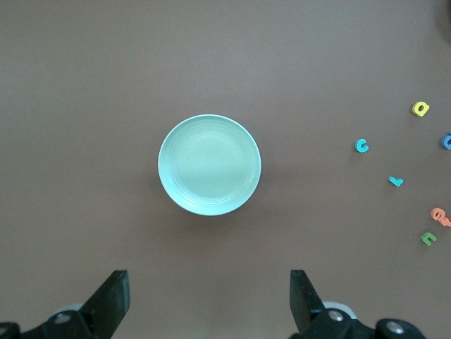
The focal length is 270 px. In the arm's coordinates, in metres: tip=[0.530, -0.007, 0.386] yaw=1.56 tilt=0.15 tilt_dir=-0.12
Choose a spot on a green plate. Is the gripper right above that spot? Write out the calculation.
Green plate: pixel (208, 158)
Where the gripper would land: (225, 158)
Gap right in the image: about -0.033 m
Gap up in the image: about 0.001 m
Image right, in the arm's axes = (cos(yaw), sin(yaw)) = (cos(1.56), sin(1.56)) = (0.011, 1.000)
Image up, in the arm's axes = (-sin(yaw), cos(yaw)) = (-1.000, 0.011)
Move = gap right * image right + gap up * image up = -0.033 * (0.011, 1.000) + 0.001 * (-1.000, 0.011) = (-0.001, -0.033) m
Goal = tip + move = (0.530, -0.007) + (-0.001, -0.033) = (0.529, -0.040) m
Length of the move = sqrt((-0.001)^2 + (-0.033)^2) = 0.033 m
Lined up (within 0.02 m)? 0.033 >= 0.02, so no
